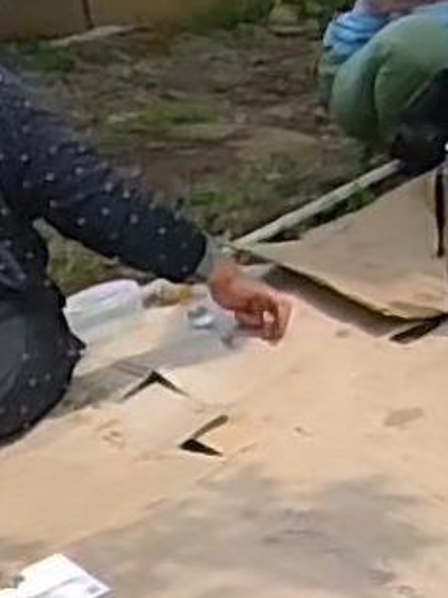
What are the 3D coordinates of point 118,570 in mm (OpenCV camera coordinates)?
(-115, 293, 1233)

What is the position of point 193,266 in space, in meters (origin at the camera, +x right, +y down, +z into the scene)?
(-0.045, -0.047, 1.711)

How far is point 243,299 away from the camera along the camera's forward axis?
1809 millimetres

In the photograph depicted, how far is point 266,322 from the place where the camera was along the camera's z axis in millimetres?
1843

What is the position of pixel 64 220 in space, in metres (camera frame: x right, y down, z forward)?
(-0.215, -0.105, 1.596)

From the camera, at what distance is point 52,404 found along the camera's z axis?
70.02 inches

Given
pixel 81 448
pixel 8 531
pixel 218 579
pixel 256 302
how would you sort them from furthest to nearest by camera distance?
1. pixel 256 302
2. pixel 81 448
3. pixel 8 531
4. pixel 218 579

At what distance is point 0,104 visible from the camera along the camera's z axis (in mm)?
1597

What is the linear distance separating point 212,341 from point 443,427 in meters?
0.457

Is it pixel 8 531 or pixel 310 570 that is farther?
pixel 8 531

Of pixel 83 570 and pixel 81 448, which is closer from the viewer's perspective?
pixel 83 570

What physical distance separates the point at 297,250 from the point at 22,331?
2.646 ft

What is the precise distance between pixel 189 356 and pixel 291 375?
19.7 cm

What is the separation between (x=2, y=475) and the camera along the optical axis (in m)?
1.560

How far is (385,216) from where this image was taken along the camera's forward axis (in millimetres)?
2366

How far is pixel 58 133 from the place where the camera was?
161.6cm

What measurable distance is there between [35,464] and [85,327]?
549 millimetres

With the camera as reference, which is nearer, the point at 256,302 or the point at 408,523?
the point at 408,523

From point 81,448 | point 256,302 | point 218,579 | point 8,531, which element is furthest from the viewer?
point 256,302

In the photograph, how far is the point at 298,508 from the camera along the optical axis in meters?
1.333

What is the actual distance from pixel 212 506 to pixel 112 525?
123mm

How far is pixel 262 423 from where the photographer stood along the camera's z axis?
1.571 metres

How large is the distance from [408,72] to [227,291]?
1203 mm
